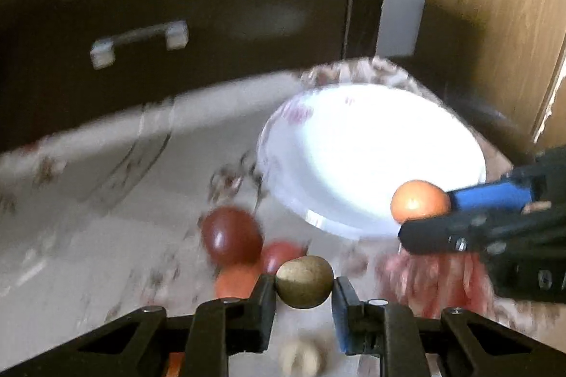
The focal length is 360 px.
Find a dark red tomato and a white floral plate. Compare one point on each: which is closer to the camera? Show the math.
Dark red tomato: pixel (232, 239), depth ~ 20.4 cm
White floral plate: pixel (337, 149), depth ~ 29.5 cm
Depths: 20.4 < 29.5
Answer: dark red tomato
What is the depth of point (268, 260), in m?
0.207
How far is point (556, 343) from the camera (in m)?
0.183
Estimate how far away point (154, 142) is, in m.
0.302
